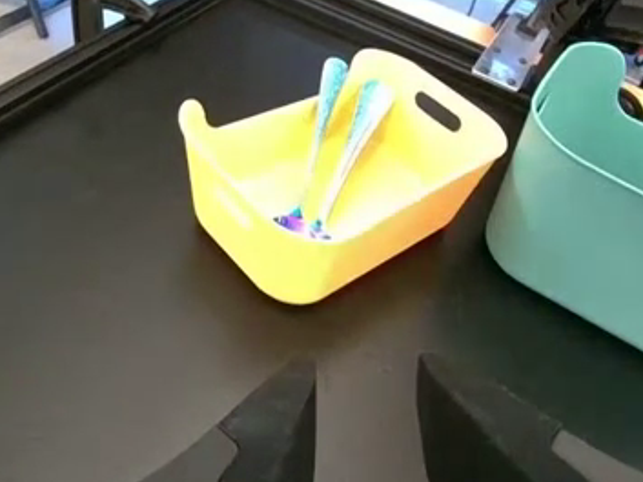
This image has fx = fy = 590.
[INFO] claw tip to the yellow tray at (332, 186) distance (centimetres): 32.3
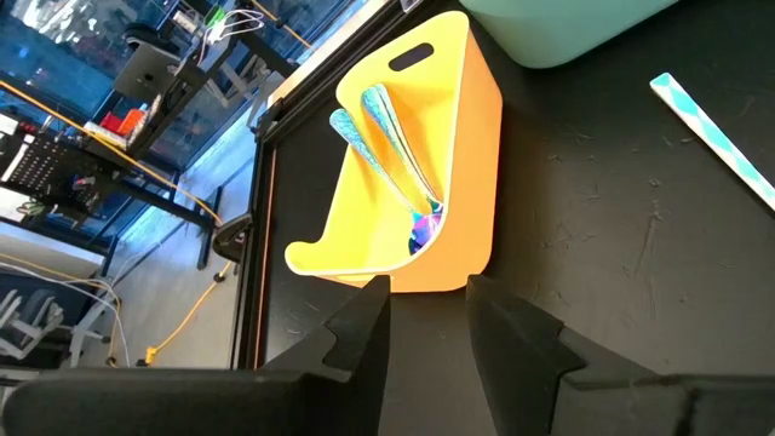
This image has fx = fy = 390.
[INFO] claw tip to the yellow tray at (466, 158) distance (centimetres): 14.0
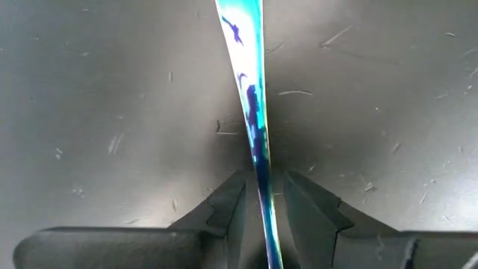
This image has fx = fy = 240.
[INFO] claw tip to the thin iridescent blue utensil at (252, 112) distance (centimetres): 3.1
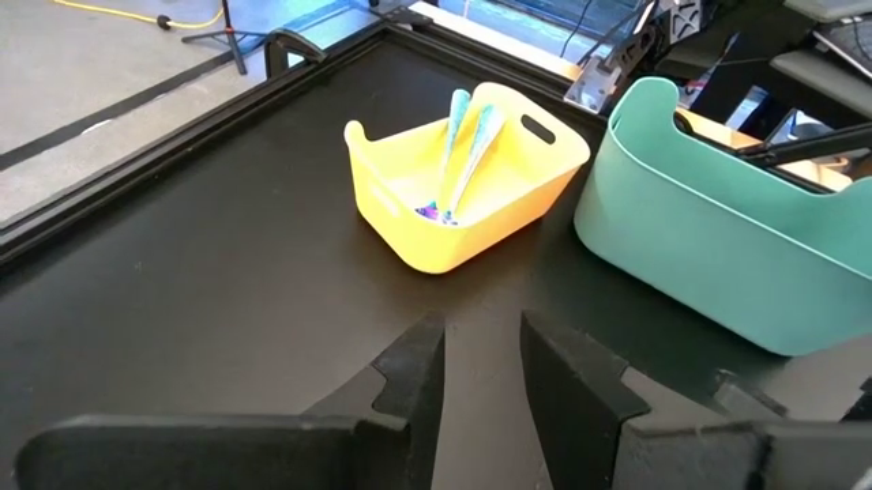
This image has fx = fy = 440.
[INFO] claw tip to the yellow tray at (457, 184) distance (centimetres): 33.4
